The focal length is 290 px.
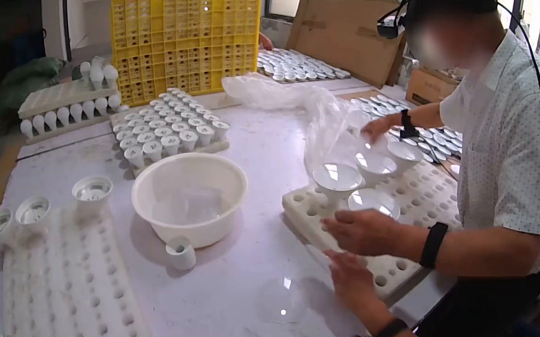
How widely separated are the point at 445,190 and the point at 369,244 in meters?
0.538

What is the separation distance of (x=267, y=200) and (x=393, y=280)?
1.378 feet

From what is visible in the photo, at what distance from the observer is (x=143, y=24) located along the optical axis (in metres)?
1.170

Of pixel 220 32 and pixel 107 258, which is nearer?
pixel 107 258

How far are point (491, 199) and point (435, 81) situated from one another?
1.237 metres

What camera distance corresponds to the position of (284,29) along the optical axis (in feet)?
10.217

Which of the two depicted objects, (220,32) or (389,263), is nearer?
(389,263)

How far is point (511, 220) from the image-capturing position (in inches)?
11.76

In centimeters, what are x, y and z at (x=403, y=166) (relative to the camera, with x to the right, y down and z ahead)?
(42.0, -0.5, 84.3)

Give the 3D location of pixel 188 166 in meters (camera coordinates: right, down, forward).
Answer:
(-0.231, -0.005, 0.792)

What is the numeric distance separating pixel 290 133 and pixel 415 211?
0.625 m

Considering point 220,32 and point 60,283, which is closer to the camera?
point 60,283

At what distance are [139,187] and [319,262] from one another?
0.480 m

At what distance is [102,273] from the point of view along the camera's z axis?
1.760 ft

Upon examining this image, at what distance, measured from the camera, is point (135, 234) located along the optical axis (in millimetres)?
679

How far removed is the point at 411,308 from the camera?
52.8 centimetres

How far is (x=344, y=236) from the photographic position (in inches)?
17.35

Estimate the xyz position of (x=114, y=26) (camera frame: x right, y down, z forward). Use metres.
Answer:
(-0.756, -0.677, 1.111)

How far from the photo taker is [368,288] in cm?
44.3

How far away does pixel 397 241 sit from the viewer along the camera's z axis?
1.308 ft

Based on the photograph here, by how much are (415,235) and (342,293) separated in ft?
0.545
